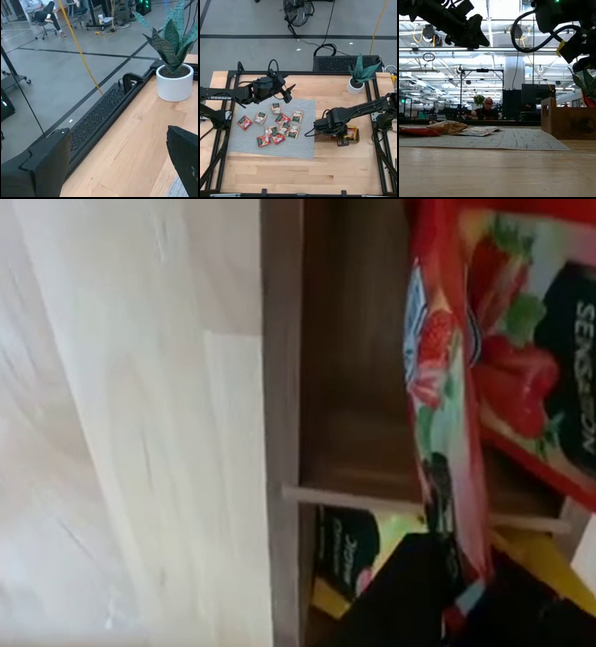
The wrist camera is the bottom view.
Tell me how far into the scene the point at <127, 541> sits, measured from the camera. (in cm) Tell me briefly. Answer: The point at <127, 541> appears at a camera distance of 23.8 cm.
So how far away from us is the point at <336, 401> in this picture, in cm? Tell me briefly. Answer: The depth of the point at <336, 401> is 16.6 cm.
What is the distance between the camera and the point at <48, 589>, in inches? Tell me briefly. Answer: The depth of the point at <48, 589> is 10.5 in.
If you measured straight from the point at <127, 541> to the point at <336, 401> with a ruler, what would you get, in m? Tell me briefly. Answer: Going straight from the point at <127, 541> to the point at <336, 401> covers 0.119 m.
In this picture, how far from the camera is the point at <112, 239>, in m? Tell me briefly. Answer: The range from the camera to the point at <112, 239> is 0.164 m.
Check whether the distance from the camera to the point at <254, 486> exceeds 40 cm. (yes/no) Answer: no
